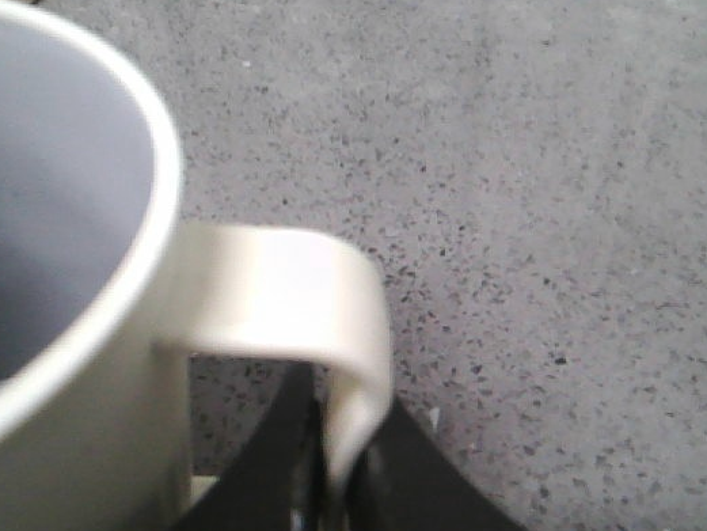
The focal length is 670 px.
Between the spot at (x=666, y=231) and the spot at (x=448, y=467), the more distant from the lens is the spot at (x=666, y=231).
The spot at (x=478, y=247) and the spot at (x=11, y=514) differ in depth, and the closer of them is the spot at (x=11, y=514).
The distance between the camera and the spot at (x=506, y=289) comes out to 18.4 centimetres.
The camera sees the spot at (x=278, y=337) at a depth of 7.2 centimetres.
